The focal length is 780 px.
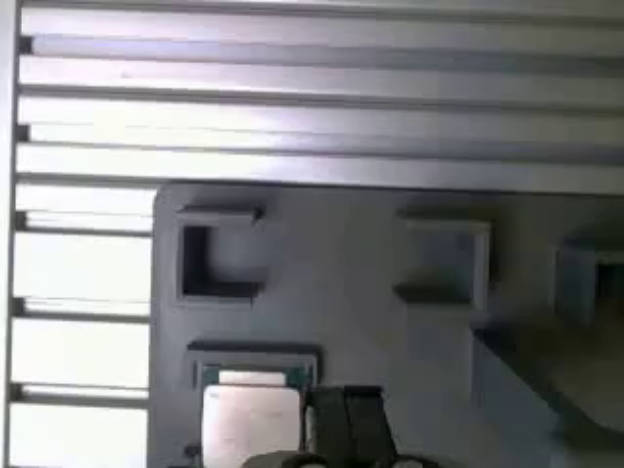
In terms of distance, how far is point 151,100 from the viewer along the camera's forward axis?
34.3 centimetres

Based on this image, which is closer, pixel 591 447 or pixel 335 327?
pixel 591 447

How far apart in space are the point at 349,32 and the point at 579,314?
0.155 m

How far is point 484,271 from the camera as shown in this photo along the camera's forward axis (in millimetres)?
308

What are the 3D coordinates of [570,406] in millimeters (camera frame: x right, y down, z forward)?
(81, 53, 248)

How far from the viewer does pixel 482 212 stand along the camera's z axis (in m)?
0.346

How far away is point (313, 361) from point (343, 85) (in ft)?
0.400

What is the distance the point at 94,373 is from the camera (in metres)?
0.356

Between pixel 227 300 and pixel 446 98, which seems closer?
pixel 227 300

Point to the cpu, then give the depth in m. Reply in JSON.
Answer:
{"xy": [247, 421], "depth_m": 0.337}

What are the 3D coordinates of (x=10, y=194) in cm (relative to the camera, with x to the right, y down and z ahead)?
(-13.7, -1.8, 34.6)

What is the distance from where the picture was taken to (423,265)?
34.6 cm

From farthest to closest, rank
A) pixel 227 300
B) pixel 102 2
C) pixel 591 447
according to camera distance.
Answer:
pixel 102 2, pixel 227 300, pixel 591 447

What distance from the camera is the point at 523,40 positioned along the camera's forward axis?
34.3cm

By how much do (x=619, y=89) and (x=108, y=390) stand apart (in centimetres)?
26.8

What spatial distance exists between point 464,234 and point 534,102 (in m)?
0.071

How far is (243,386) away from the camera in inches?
13.23

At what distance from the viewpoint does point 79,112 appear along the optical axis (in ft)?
1.126
